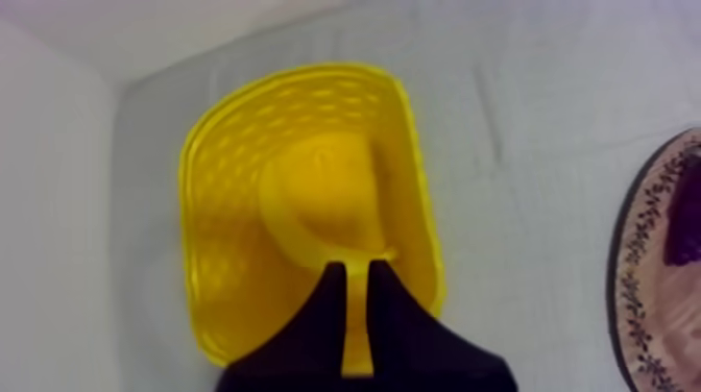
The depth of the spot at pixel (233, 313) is 32.0 cm.
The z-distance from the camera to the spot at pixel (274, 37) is 45.5 cm.
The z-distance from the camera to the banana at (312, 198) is 39.8 cm.
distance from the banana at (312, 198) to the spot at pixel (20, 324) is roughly 35.6 cm
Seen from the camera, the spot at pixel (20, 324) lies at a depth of 30.8 cm.
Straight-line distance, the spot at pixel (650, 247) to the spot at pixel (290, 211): 35.9 cm.
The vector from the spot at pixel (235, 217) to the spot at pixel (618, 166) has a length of 37.8 cm.
